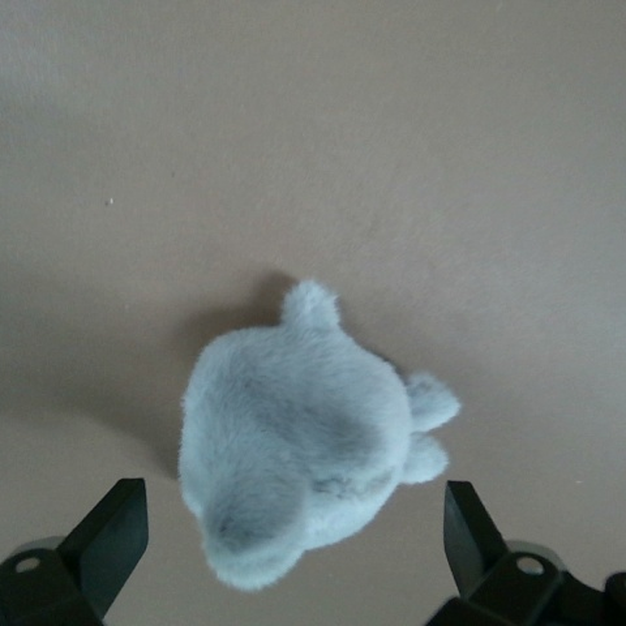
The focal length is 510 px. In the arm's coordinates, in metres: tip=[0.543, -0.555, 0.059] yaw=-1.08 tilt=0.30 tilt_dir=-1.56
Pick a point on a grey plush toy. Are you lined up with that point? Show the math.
Grey plush toy: at (298, 437)
Where the gripper would land: (295, 509)
Error right in the image ≈ 0.004 m
Error up in the image ≈ 0.018 m
Image right, in the arm's axes = (cos(yaw), sin(yaw)) = (cos(-1.08), sin(-1.08)) = (0.471, -0.882)
Image up, in the arm's axes = (-sin(yaw), cos(yaw)) = (0.882, 0.471)
Move = error right × image right + error up × image up = 0.004 × (0.471, -0.882) + 0.018 × (0.882, 0.471) = (0.018, 0.005) m
Target = tip + move = (0.543, -0.555) + (0.018, 0.005) = (0.561, -0.550) m
Distance to move = √(0.018² + 0.005²) = 0.019 m
Lined up (within 0.02 m)? 0.019 < 0.02, so yes
